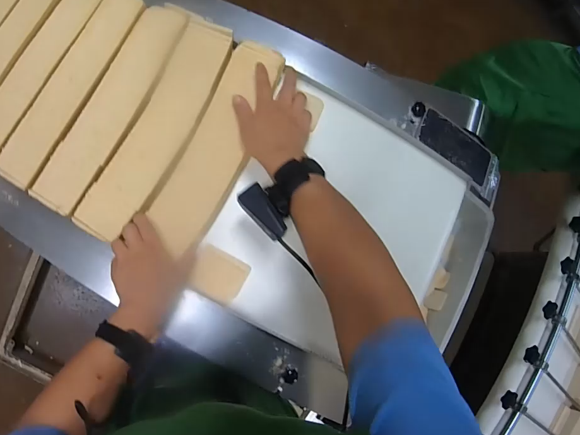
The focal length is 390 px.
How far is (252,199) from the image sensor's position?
469 millimetres

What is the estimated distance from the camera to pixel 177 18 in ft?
1.79

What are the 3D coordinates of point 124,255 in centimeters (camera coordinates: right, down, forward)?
(-21.2, 5.1, 46.7)

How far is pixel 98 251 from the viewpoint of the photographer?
1.713 ft

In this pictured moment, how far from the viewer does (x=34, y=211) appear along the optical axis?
511 millimetres

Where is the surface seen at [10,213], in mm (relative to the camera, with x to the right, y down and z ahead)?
(-441, -3, 504)

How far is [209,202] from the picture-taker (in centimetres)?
51.6

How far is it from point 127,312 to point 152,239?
0.11m

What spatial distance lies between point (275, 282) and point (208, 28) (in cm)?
40.6

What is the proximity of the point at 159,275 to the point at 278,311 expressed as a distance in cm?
18.7

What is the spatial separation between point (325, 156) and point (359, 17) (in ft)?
5.68

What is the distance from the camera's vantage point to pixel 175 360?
52.2 cm

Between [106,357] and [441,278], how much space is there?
3.235ft

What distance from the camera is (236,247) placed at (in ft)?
1.86

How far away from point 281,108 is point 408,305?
30.6cm

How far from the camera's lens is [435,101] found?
2.250ft

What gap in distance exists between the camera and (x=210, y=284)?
0.55 meters

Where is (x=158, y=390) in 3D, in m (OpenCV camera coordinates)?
(-0.182, 0.263, 0.515)
